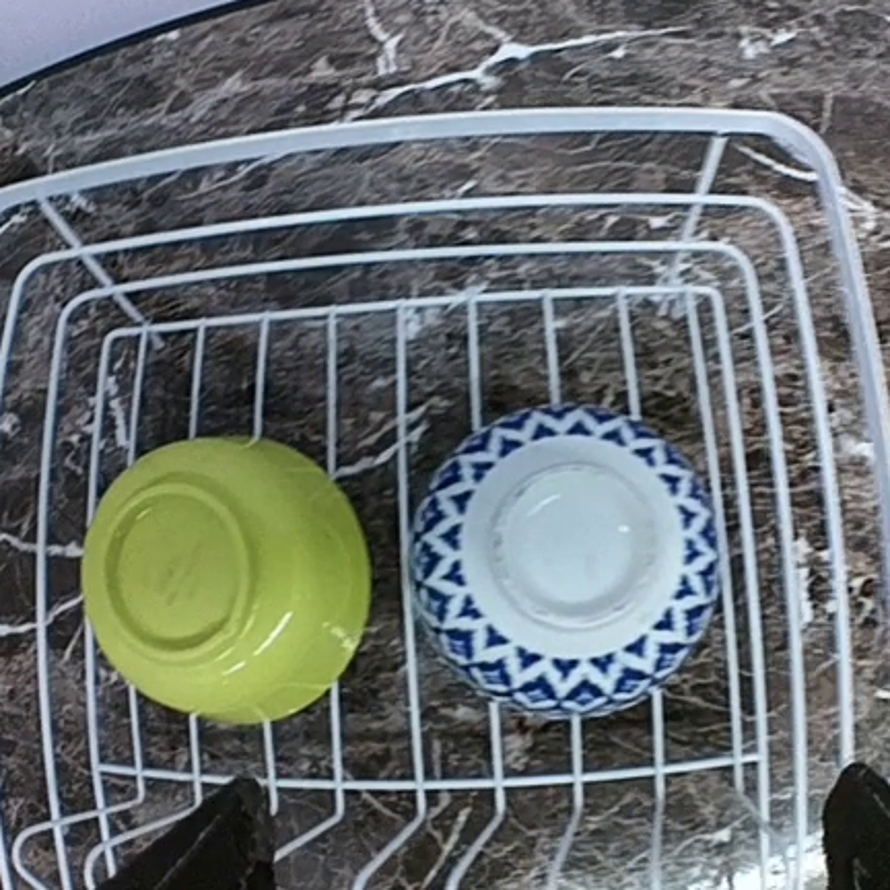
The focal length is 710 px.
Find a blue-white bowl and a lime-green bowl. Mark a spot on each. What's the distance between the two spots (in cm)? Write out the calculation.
Blue-white bowl: at (563, 542), depth ≈ 20.4 cm
Lime-green bowl: at (225, 569), depth ≈ 20.7 cm
Gap across the image ≈ 10.7 cm
Depth gap = 20.7 - 20.4 = 0.3 cm
Total distance = √(gap across the image² + depth gap²) = √(10.7² + 0.3²) = 10.7 cm
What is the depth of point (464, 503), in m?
0.220
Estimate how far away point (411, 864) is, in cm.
25.4
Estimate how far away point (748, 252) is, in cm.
31.9
